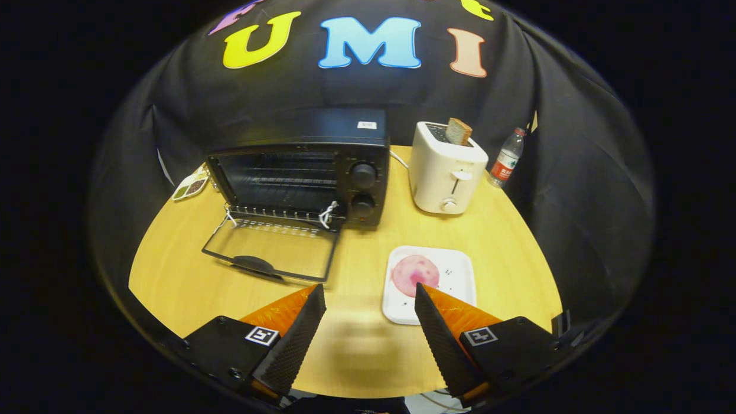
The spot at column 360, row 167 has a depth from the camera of 9.7 inches.
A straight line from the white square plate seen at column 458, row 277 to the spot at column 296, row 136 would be 14.4 inches long.
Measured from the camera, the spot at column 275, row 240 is 13.2 inches away.
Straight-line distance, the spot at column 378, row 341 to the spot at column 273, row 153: 13.1 inches.
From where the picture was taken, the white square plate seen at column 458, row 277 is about 10.9 inches away.
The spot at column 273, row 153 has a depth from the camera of 9.3 inches.
